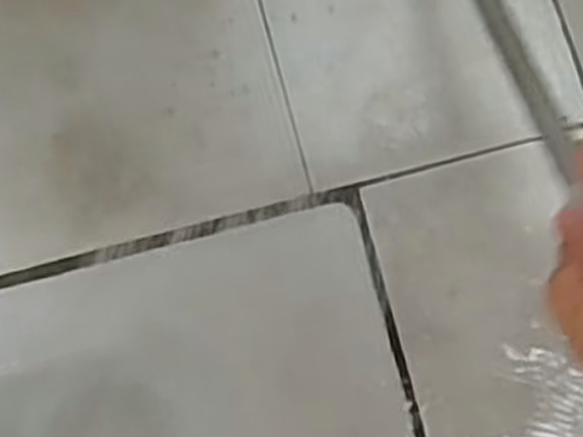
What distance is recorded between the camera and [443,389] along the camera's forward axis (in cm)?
69.9

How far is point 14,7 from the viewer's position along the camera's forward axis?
68.9 cm

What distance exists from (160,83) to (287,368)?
227mm

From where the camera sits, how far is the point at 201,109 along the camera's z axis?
696mm

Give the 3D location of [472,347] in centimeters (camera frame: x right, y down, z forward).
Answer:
(12.8, 9.3, 70.6)

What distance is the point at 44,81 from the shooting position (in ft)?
2.243

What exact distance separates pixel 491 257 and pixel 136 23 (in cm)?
31.3

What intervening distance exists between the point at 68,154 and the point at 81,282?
0.094 m

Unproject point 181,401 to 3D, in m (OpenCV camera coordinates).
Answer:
(-0.082, 0.135, 0.699)

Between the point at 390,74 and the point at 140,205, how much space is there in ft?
0.690

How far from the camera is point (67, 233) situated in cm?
68.1

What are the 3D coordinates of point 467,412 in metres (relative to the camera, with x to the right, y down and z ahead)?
(0.124, 0.138, 0.698)

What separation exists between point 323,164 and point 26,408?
283 mm

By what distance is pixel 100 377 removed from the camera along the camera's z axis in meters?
0.696

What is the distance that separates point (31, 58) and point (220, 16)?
0.145 metres

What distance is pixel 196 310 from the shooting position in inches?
27.06

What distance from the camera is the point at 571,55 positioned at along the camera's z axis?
0.730 m

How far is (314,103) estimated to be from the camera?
0.708m
